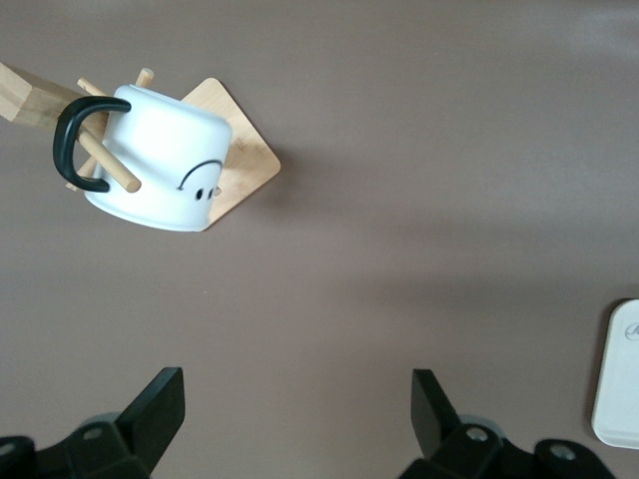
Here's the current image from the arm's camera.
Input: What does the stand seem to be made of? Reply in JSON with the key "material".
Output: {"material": "wood"}
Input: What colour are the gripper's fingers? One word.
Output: Black
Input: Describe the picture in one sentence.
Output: A white mug with a simple face and a black handle hangs on a wooden peg stand on a grey-brown surface, with black gripper fingers at the bottom and part of a white object at the right edge.
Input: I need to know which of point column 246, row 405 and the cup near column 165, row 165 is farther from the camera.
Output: point column 246, row 405
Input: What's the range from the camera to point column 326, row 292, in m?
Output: approximately 0.568 metres
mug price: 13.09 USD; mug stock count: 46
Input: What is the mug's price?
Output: 13.09 USD
